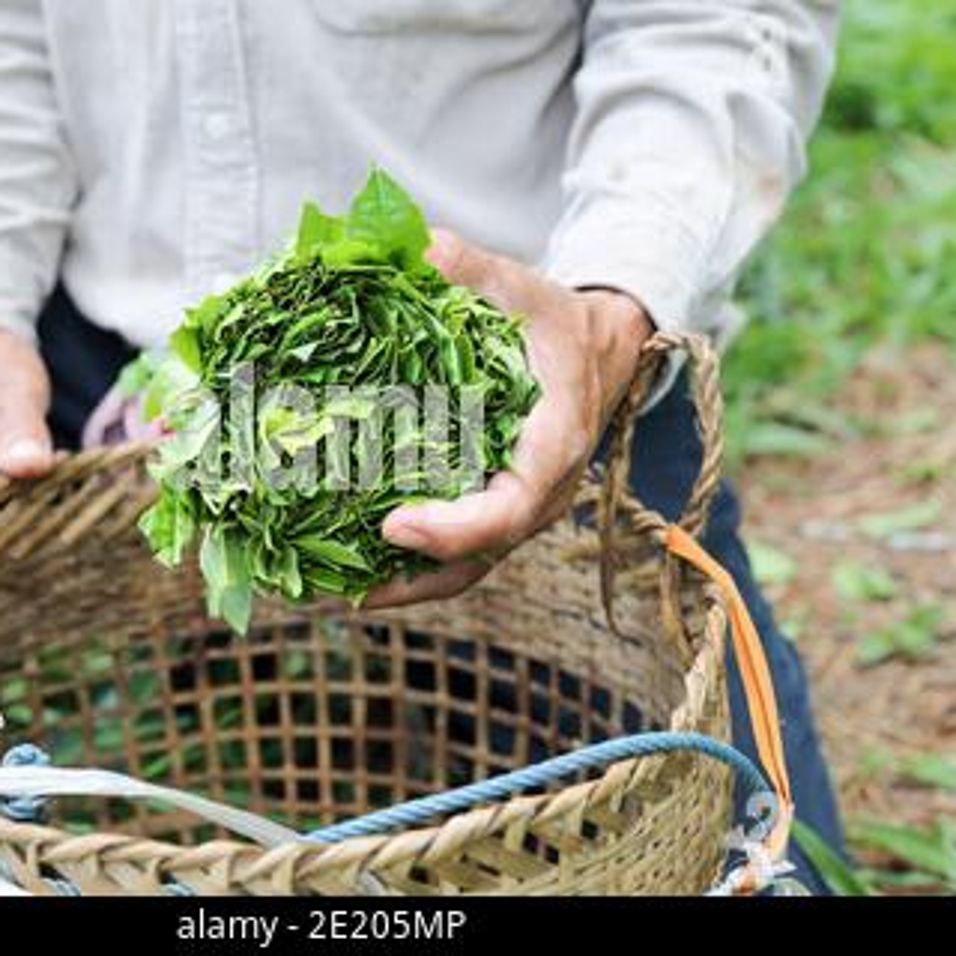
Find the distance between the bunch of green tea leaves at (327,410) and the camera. Roughly 1.12 m
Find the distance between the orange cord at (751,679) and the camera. Roughly 1.15 m
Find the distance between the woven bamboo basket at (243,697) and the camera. Roughly 1.46 m
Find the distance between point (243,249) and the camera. Roughly 1.41 m
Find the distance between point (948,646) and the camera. Roughly 1.68 m
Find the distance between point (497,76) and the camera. Roughly 1.41 m
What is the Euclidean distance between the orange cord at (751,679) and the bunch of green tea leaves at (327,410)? Roughly 0.21 m
